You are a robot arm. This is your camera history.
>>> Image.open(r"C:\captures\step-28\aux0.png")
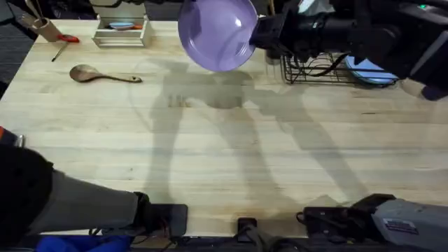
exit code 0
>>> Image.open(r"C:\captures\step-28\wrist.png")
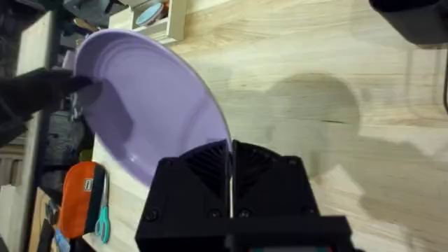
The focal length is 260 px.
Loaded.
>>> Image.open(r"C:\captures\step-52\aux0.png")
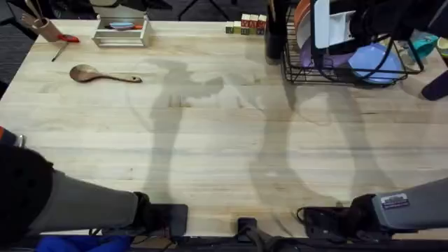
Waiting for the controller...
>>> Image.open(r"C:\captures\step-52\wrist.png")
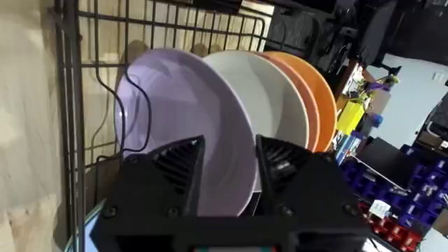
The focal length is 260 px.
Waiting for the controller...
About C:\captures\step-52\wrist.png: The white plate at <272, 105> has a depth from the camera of 29.6 cm.
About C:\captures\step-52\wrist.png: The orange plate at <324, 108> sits 32.5 cm from the camera.
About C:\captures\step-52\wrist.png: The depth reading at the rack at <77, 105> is 15.7 cm.
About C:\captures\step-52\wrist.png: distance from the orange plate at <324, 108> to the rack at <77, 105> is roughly 27.4 cm
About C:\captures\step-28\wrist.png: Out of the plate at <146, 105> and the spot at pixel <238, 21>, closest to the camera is the plate at <146, 105>.
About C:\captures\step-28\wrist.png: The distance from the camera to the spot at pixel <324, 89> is 37.1 cm.
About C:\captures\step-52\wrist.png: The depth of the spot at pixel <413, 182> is 412.2 cm.
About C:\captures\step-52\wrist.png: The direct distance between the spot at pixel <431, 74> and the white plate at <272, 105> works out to 418.8 cm.
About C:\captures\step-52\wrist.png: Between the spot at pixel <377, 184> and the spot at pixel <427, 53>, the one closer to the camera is the spot at pixel <427, 53>.
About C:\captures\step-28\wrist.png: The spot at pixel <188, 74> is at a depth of 20.0 cm.
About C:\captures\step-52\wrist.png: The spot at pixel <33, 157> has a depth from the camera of 24.5 cm.
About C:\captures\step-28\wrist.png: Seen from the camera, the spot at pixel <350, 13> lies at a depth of 35.6 cm.
